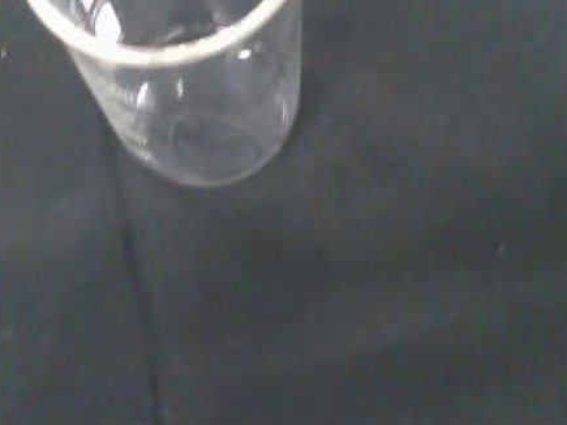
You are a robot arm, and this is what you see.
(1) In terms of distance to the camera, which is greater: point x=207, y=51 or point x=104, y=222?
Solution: point x=104, y=222
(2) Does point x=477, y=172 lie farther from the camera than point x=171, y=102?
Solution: yes
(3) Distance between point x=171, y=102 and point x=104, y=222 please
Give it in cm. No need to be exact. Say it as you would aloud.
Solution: eight centimetres
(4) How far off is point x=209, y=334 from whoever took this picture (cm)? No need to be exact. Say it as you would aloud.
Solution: twenty-five centimetres
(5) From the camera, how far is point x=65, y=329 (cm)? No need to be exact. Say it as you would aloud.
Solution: twenty-five centimetres
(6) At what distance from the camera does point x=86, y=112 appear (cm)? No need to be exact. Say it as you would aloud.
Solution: twenty-eight centimetres
